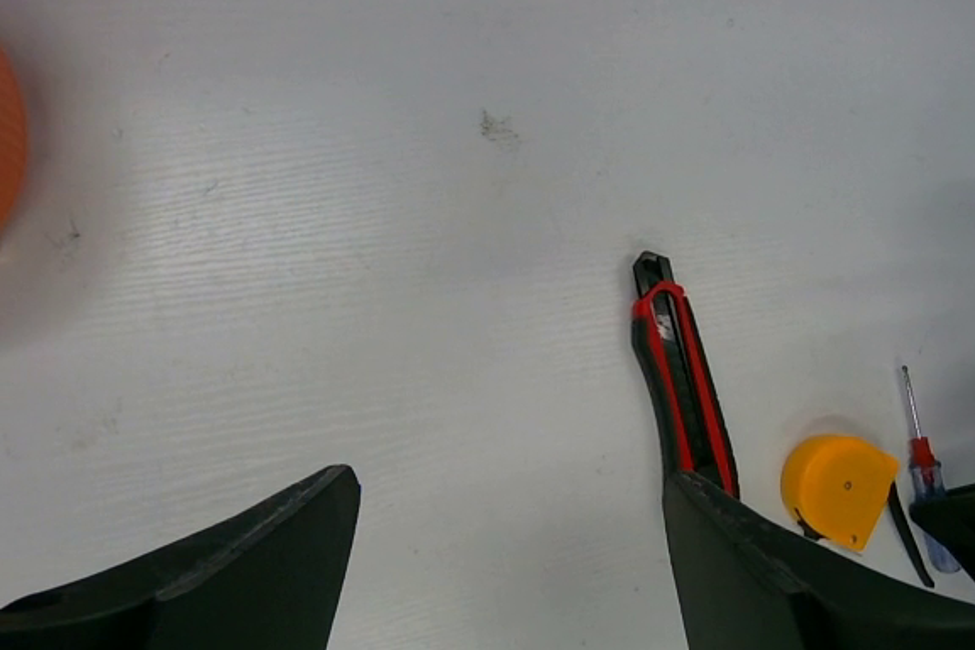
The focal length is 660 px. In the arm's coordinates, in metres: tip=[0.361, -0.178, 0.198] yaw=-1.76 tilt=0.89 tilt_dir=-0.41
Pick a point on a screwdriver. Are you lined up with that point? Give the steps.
Screwdriver: pixel (919, 474)
Where the gripper would land, going straight down: (429, 433)
Offset right in the picture ≈ 0.280 m
Offset up in the picture ≈ -0.026 m
Picture right, in the arm's axes = (cos(yaw), sin(yaw)) = (cos(-1.76), sin(-1.76)) = (-0.188, -0.982)
Picture up, in the arm's axes = (-sin(yaw), cos(yaw)) = (0.982, -0.188)
Move = offset right × picture right + offset up × picture up = 0.280 × (-0.188, -0.982) + (-0.026) × (0.982, -0.188) = (-0.078, -0.270) m
New position = tip + move = (0.361, -0.178) + (-0.078, -0.270) = (0.283, -0.448) m
Distance to move = √((-0.078)² + (-0.270)²) = 0.281 m
Lined up (within 0.02 m)? 0.281 ≥ 0.02, so no
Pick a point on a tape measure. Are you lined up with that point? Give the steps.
Tape measure: pixel (838, 488)
Where the gripper would land, going straight down: (429, 433)
Offset right in the picture ≈ 0.214 m
Offset up in the picture ≈ -0.029 m
Picture right, in the arm's axes = (cos(yaw), sin(yaw)) = (cos(-1.76), sin(-1.76)) = (-0.188, -0.982)
Picture up, in the arm's axes = (-sin(yaw), cos(yaw)) = (0.982, -0.188)
Move = offset right × picture right + offset up × picture up = 0.214 × (-0.188, -0.982) + (-0.029) × (0.982, -0.188) = (-0.069, -0.205) m
New position = tip + move = (0.361, -0.178) + (-0.069, -0.205) = (0.292, -0.383) m
Distance to move = √((-0.069)² + (-0.205)²) = 0.216 m
Lined up (within 0.02 m)? 0.216 ≥ 0.02, so no
